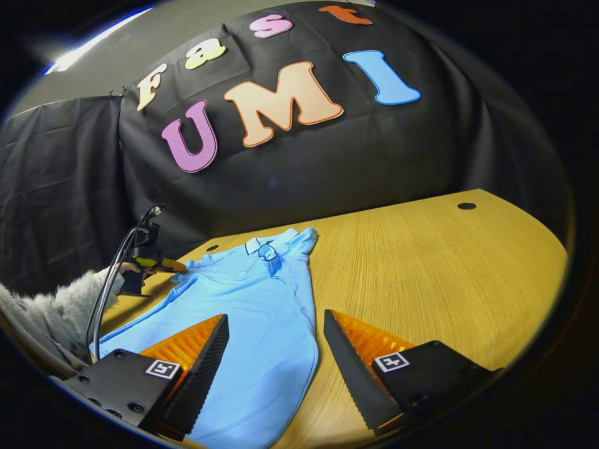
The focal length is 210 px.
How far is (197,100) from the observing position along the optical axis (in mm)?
586

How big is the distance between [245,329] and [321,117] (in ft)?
2.125

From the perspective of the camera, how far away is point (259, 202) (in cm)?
72.5

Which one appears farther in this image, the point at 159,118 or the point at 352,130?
the point at 159,118

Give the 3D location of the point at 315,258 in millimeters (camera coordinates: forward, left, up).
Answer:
(412, -34, -80)

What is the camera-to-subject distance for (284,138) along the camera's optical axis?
0.601 metres

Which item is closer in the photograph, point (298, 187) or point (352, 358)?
point (352, 358)

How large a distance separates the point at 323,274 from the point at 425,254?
190 millimetres

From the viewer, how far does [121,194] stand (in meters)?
0.743

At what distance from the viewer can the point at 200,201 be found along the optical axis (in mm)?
774

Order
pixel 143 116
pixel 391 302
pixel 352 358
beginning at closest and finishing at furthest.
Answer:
pixel 352 358
pixel 391 302
pixel 143 116

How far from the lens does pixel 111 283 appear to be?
0.250 metres

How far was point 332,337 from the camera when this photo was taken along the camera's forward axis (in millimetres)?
118

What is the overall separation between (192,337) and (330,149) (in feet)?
2.036

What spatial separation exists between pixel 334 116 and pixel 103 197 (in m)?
1.146

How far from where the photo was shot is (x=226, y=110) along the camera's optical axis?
23.32 inches

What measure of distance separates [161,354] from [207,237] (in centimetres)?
85.5

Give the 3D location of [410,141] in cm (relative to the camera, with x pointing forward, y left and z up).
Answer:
(49.0, -34.8, 28.6)

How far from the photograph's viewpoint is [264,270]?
1.344 ft

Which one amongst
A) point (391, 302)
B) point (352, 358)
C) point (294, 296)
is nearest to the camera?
point (352, 358)

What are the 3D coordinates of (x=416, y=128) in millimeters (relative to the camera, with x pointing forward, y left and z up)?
(463, -371, 331)

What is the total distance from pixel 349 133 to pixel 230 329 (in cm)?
63.1

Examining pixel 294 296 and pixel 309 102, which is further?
pixel 309 102
